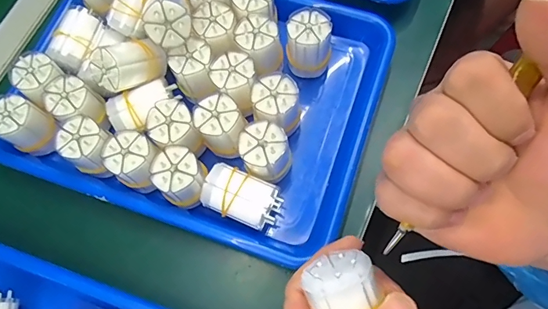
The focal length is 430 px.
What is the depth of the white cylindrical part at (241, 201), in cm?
36.0
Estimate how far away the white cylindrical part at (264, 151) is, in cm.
36.0
